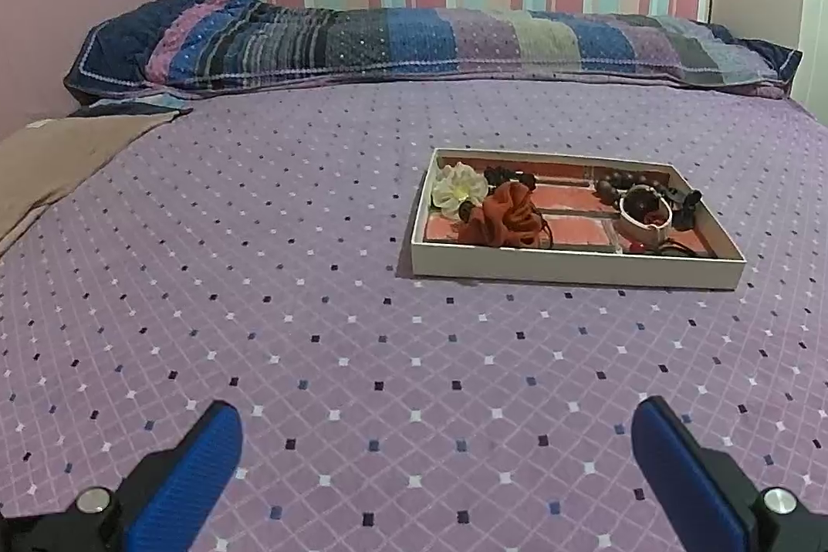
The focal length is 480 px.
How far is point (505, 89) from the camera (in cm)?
102.7
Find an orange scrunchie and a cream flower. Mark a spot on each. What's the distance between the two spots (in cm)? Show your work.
Orange scrunchie: pixel (508, 219), depth ≈ 41.7 cm
Cream flower: pixel (456, 184), depth ≈ 53.6 cm
Difference in the image plane ≈ 6.4 cm
Depth difference = 53.6 − 41.7 = 11.9 cm
Straight-line distance = √(difference in the image plane² + depth difference²) = √(6.4² + 11.9²) = 13.5 cm
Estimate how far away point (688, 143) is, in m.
0.75
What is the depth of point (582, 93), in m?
1.02
